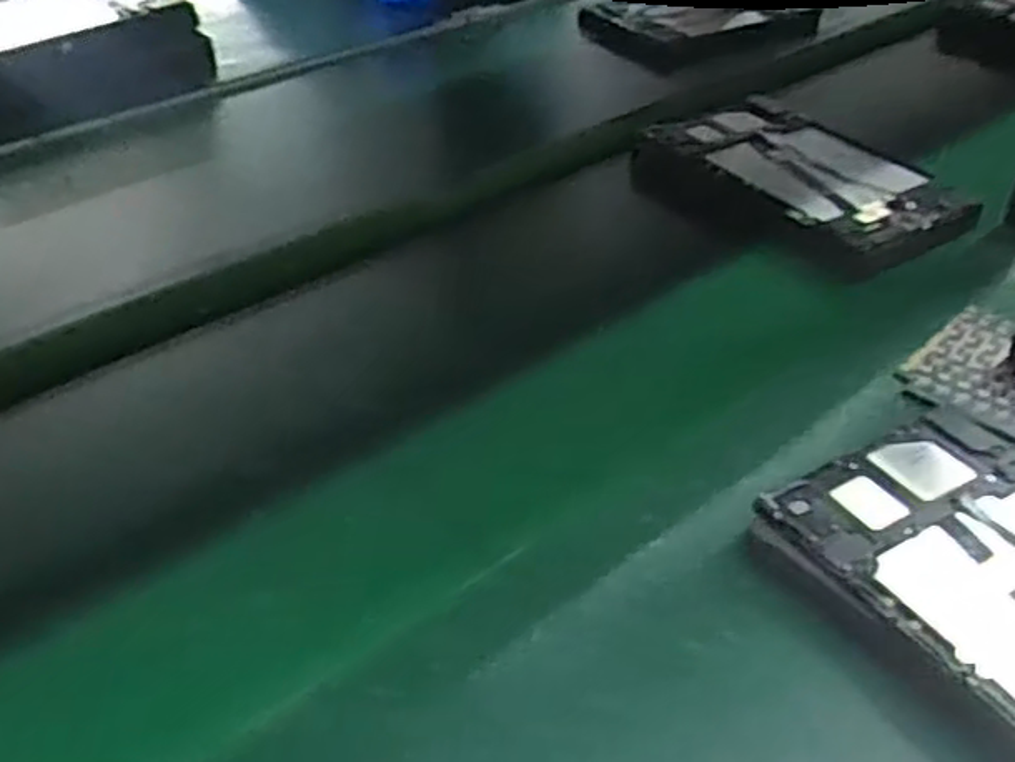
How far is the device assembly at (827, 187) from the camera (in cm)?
81.5
